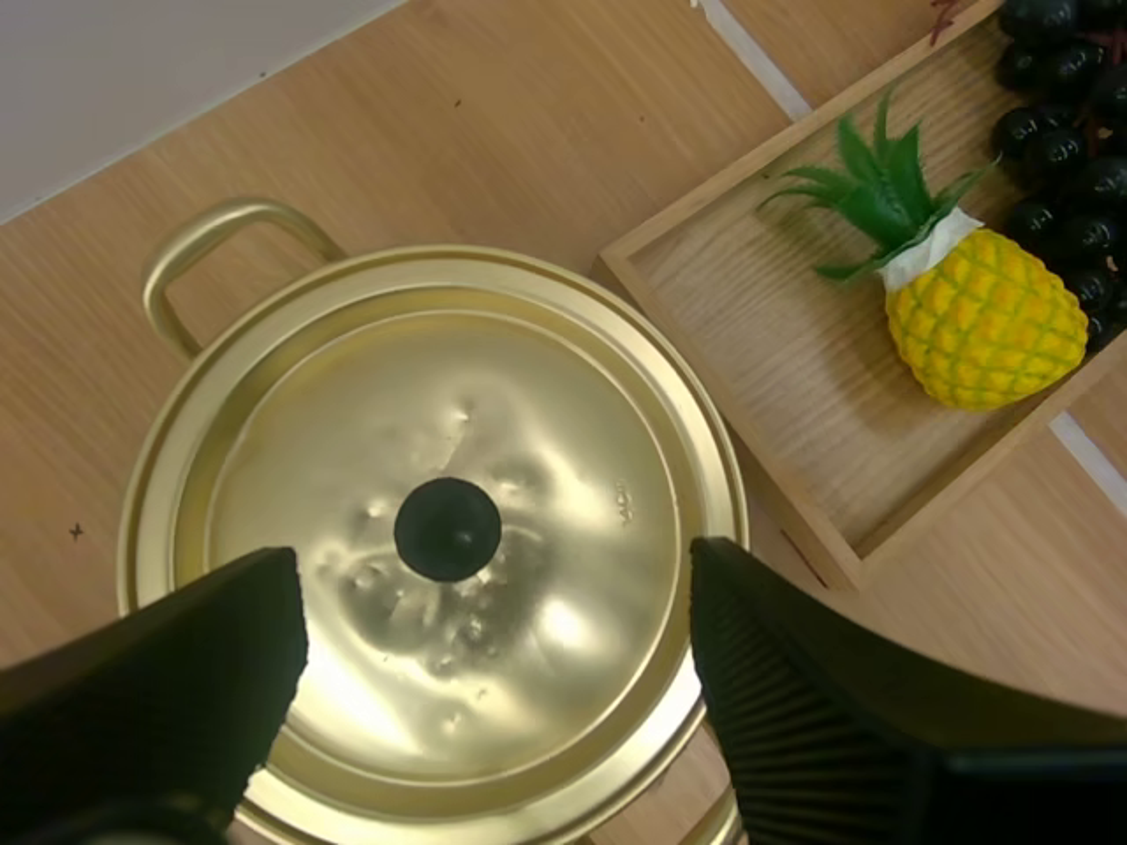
### open gripper how much for the black knob, in centimeters?
My estimate is 2.8 centimetres.

### Camera distance of the black knob, in centimeters?
It's roughly 17.9 centimetres from the lens.

